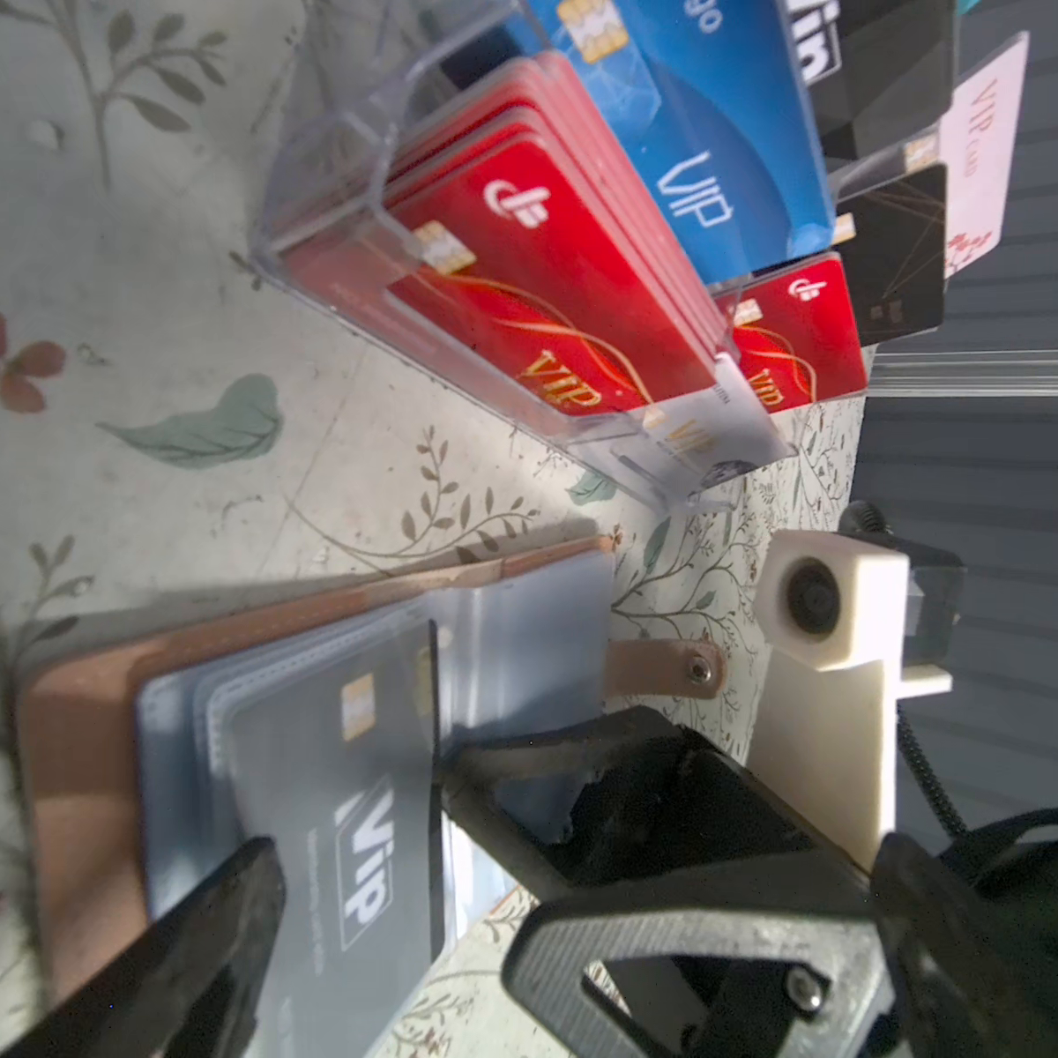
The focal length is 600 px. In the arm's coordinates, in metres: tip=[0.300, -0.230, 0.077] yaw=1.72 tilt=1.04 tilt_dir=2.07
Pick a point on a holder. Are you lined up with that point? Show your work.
Holder: at (85, 733)
Spot straight below the gripper: (344, 771)
Gap right in the image ≈ -0.039 m
Gap up in the image ≈ 0.023 m
Image right, in the arm's axes = (cos(yaw), sin(yaw)) = (cos(1.72), sin(1.72)) = (-0.149, 0.989)
Image up, in the arm's axes = (-sin(yaw), cos(yaw)) = (-0.989, -0.149)
Move = gap right × image right + gap up × image up = -0.039 × (-0.149, 0.989) + 0.023 × (-0.989, -0.149) = (-0.017, -0.042) m
Target = tip + move = (0.300, -0.230) + (-0.017, -0.042) = (0.283, -0.272) m
Length of the move = √((-0.017)² + (-0.042)²) = 0.045 m
Lined up (within 0.02 m)? 0.045 ≥ 0.02, so no
